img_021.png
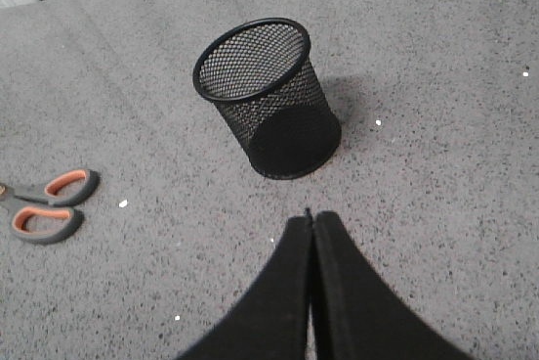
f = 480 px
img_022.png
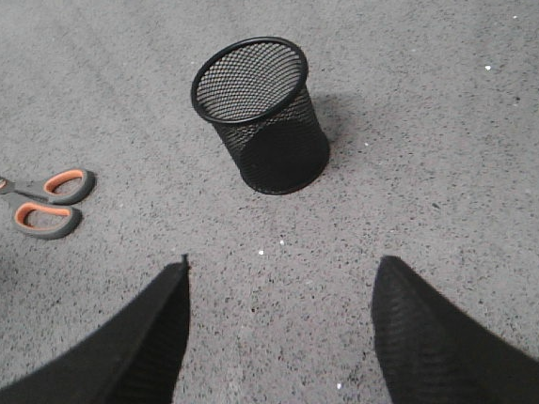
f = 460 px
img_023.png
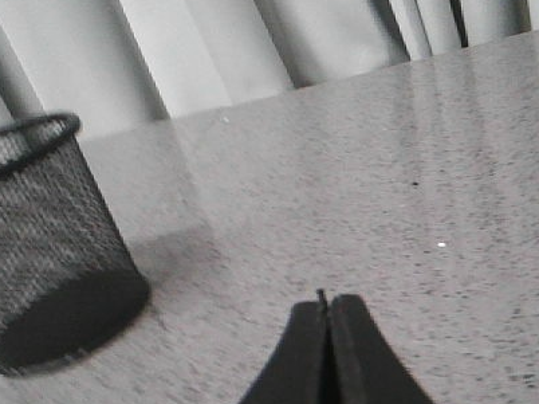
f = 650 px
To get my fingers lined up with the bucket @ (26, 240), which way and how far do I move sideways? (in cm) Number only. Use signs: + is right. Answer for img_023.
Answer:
-13.1
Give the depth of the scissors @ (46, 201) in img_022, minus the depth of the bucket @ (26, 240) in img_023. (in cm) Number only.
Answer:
16.8
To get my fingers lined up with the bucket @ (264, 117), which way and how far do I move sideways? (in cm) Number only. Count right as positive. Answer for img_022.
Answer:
-1.2
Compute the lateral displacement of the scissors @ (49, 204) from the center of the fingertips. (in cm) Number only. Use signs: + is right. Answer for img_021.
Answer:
-24.0
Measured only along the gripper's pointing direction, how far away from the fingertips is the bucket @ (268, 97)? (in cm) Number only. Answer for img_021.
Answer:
20.2
